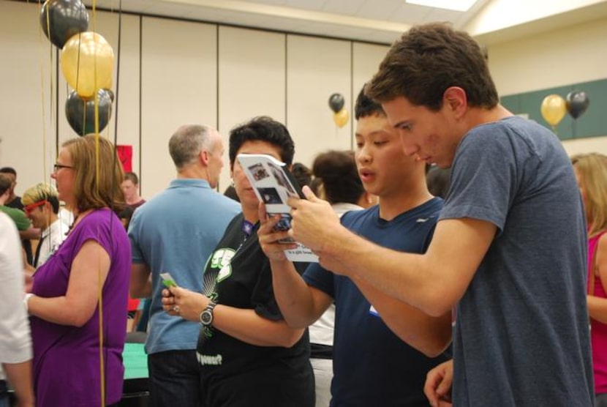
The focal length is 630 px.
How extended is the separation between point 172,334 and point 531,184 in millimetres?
1727

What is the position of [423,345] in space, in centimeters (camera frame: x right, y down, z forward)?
(26, 30, 135)

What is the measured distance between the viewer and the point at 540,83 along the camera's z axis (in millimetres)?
10727

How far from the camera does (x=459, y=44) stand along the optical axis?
3.96 ft

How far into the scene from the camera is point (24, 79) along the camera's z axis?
28.3 ft

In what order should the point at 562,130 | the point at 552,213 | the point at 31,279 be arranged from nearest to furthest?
the point at 552,213 → the point at 31,279 → the point at 562,130

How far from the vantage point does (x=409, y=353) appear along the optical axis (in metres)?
1.47

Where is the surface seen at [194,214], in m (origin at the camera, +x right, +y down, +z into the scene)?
(-0.46, 0.05, 2.64)

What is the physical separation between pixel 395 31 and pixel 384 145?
31.1 ft

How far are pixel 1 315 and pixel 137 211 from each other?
112cm

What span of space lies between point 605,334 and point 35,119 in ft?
26.8

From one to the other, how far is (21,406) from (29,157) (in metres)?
7.53

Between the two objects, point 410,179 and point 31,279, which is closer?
point 410,179

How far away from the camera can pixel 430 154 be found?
125 cm

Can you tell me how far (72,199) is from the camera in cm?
222

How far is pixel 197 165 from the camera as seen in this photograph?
2803mm

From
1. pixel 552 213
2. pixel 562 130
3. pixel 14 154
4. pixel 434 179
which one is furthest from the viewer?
pixel 562 130

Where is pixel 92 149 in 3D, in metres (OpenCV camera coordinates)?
(-0.76, -0.19, 2.27)

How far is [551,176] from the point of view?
3.67 ft

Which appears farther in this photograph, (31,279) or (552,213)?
(31,279)

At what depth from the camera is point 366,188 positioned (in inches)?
62.4

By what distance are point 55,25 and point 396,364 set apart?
203cm

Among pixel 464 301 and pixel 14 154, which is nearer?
pixel 464 301
